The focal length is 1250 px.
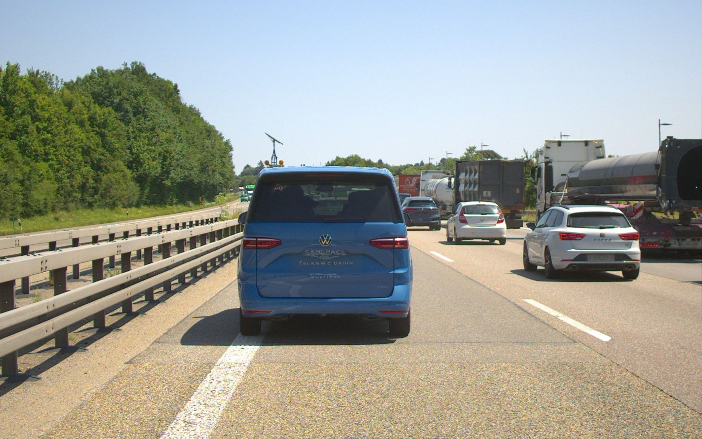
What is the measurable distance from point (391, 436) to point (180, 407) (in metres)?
1.87

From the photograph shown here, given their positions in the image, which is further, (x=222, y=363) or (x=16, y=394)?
(x=222, y=363)

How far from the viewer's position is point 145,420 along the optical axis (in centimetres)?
856

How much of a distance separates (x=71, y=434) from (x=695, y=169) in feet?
98.4

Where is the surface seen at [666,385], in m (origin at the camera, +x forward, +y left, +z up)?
(10.31, -2.61, -1.39)

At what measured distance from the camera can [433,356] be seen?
12.2 meters

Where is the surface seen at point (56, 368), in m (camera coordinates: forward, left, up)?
(11.38, 2.66, -1.39)

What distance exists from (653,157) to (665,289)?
15294mm

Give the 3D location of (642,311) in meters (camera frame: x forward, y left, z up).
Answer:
(17.24, -4.04, -1.32)

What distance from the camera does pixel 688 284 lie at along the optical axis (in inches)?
894

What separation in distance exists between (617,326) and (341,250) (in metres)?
4.13

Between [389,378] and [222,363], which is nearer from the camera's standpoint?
[389,378]

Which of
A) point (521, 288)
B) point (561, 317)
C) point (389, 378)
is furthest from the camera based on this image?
point (521, 288)

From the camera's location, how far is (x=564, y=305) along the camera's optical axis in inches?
712

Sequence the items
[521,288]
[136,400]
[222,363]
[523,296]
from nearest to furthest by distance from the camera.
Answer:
[136,400], [222,363], [523,296], [521,288]

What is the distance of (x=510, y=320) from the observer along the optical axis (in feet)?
51.7

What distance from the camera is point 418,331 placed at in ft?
43.7

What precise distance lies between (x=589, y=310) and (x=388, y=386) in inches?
304

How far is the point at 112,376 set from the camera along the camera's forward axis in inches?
425

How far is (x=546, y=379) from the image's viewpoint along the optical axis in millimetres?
10664

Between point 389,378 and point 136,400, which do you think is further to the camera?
point 389,378

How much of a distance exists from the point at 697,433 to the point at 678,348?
471cm

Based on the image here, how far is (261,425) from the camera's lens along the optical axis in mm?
8395
